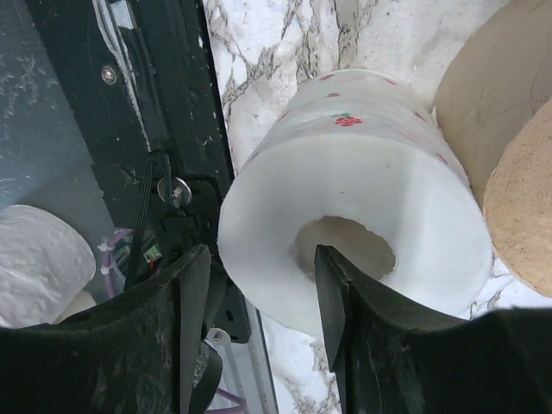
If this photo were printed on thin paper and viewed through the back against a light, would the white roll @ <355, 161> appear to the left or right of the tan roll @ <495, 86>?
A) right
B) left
A
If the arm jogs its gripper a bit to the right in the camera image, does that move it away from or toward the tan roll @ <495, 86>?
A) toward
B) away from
A
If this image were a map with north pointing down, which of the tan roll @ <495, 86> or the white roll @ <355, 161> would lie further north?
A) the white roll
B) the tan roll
A
